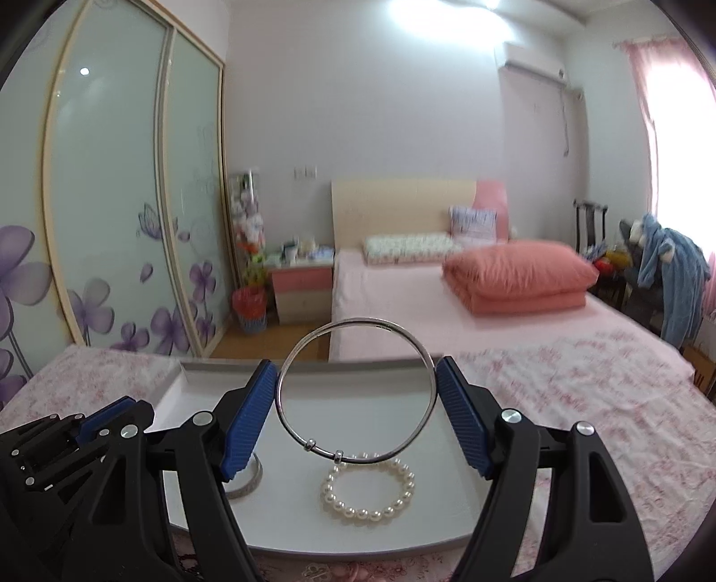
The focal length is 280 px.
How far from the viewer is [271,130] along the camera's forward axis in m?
1.85

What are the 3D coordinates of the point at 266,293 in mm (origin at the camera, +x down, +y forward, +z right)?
(18, 2021, -693)

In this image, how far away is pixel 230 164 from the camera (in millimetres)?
1914

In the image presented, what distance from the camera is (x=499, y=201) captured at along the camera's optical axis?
2.04 m

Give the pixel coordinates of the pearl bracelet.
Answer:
[367,488]

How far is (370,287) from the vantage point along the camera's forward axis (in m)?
1.43

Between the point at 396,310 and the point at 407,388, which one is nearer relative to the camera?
the point at 407,388

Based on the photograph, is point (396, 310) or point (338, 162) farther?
point (338, 162)

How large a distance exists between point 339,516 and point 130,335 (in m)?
1.28

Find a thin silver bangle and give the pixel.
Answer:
(286, 416)

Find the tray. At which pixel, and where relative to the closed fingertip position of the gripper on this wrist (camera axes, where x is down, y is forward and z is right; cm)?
(197, 367), offset (5.9, 16.4, -20.2)

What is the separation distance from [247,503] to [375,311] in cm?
104.2

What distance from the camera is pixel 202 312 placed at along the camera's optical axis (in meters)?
1.60

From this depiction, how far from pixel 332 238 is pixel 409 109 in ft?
4.11

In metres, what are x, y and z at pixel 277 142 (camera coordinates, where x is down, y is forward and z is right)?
(-1.169, 1.887, -0.635)

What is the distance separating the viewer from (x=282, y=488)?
0.567 ft

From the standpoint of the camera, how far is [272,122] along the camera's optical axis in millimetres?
1827

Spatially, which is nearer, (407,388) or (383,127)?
(407,388)

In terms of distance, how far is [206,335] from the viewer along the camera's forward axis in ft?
5.39

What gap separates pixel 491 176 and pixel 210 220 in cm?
229.2
